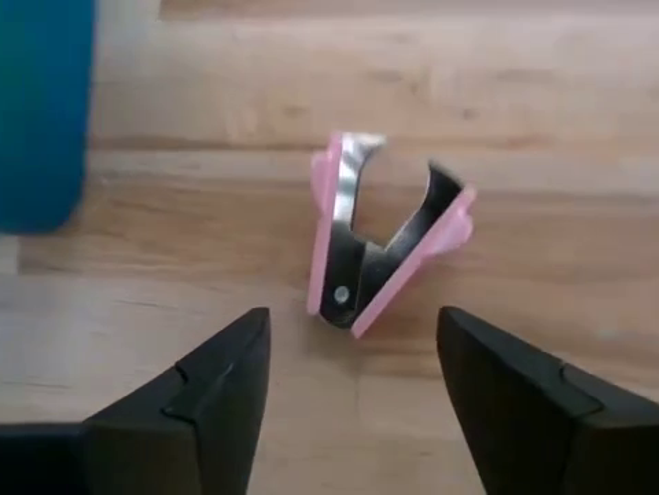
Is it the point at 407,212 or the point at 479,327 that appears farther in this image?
the point at 407,212

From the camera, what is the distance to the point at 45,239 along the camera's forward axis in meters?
0.15

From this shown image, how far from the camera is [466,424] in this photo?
0.300 feet

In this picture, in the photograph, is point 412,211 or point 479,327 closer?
point 479,327

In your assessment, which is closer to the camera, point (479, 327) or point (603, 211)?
point (479, 327)

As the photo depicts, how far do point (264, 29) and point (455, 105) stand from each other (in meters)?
0.07

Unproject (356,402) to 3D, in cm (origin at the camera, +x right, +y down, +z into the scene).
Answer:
(0.8, 4.9, 14.1)

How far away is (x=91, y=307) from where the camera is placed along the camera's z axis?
151mm

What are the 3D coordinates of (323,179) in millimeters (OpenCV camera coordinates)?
(-2, -22, 145)

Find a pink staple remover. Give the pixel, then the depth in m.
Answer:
(390, 250), 0.138 m

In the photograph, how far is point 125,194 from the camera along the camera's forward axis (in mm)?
155

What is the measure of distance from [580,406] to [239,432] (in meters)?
0.05

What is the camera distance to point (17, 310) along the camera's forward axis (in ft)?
0.50

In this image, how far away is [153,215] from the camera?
15.3 centimetres

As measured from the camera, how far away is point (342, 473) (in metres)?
0.14

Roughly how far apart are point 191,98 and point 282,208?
5.2 cm

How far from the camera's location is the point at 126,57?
161 mm

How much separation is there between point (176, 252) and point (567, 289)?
0.13 m
